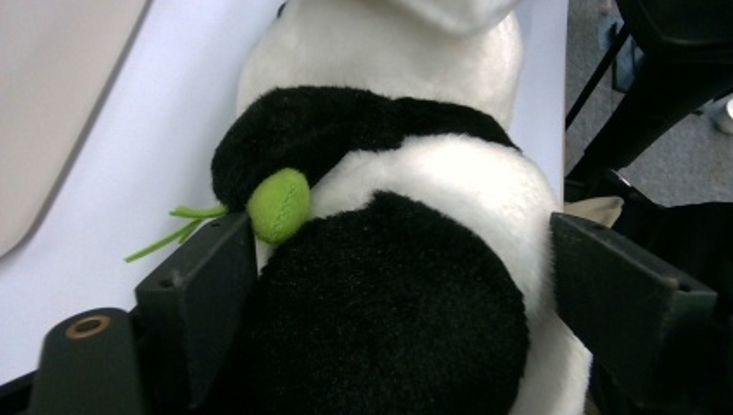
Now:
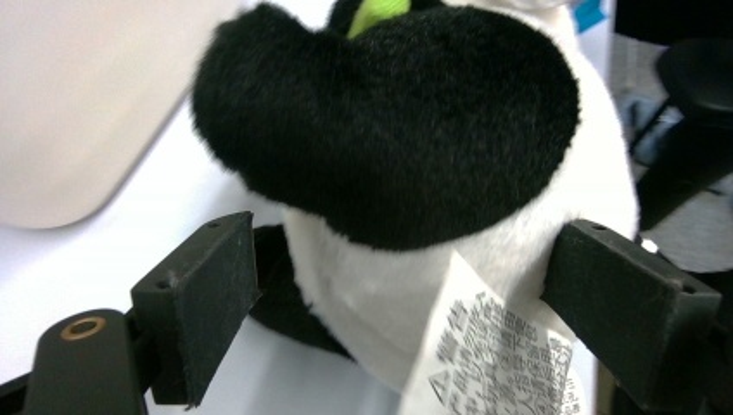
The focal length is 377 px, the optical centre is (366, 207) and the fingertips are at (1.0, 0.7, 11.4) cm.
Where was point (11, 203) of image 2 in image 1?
out of view
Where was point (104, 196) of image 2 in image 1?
[30, 224]
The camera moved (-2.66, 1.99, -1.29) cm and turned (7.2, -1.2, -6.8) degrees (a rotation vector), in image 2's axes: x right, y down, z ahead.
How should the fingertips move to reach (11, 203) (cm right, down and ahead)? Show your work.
In image 1: out of view, so can't triangulate
Estimated depth ≈ 16.9 cm
Right of the camera ≈ -16.1 cm
Down from the camera ≈ -0.2 cm
From the fingertips = (right, down, depth) - fingertips = (-16.1, -0.2, 16.9) - (1.0, 0.7, 11.4) = (-17.1, -0.9, 5.5) cm
Between the fingers? no
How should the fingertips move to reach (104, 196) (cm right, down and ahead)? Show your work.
In image 1: (30, 224)
Lens distortion: small
With the camera's turn undone = (30, 224) rotated by (-7.2, 1.2, 6.8) degrees = (39, 232)
Parallax in x = 39 - 104 = -65 px
Pixels from centre = 39 - 366 = -327 px
Depth = (focal length × move right - pixels from centre × move ahead) / parallax = (377 × (-2.66) - (-327) × (-1.29)) / (-65) = (-1002.82 - 421.83) / (-65) = -1424.65 / (-65) = 21.9 cm
Right of the camera ≈ -15.5 cm
Down from the camera ≈ -0.7 cm
From the fingertips = (right, down, depth) - fingertips = (-15.5, -0.7, 21.9) - (1.0, 0.7, 11.4) = (-16.5, -1.4, 10.5) cm
Between the fingers? no
